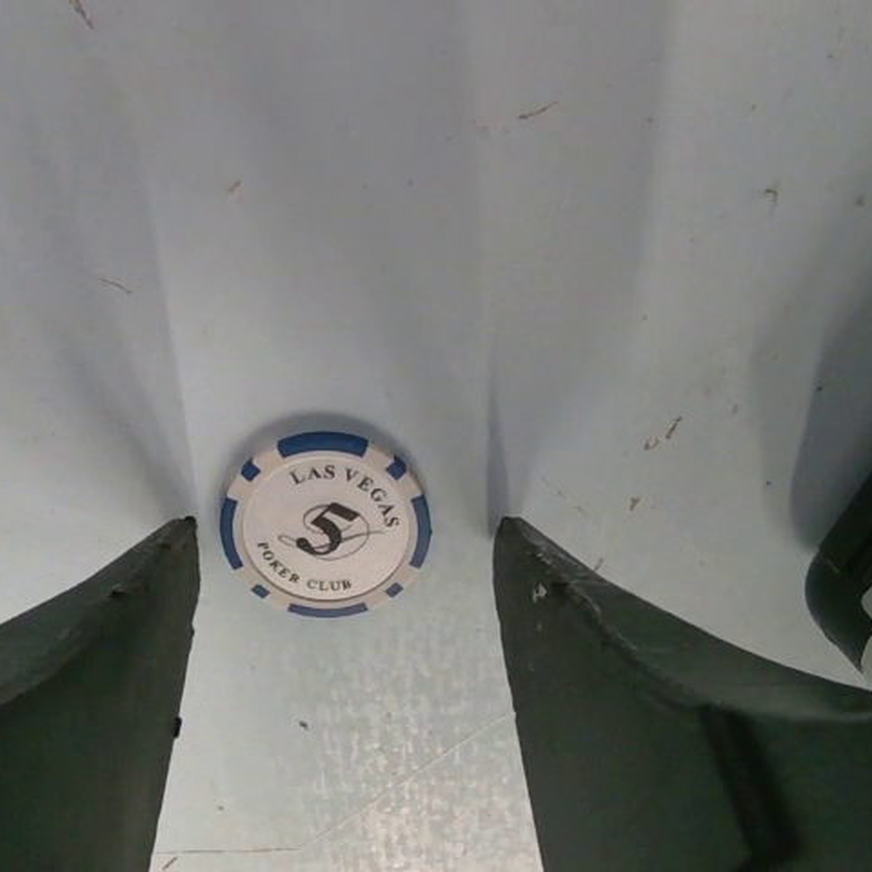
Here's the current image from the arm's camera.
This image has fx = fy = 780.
Input: Confirm or deny: the chip is wider than 0.09 meters.
[A] Yes [B] No
Output: [B] No
Input: From where this photo was taken, how far away is the chip?
[A] 0.316 meters [B] 0.149 meters
Output: [B] 0.149 meters
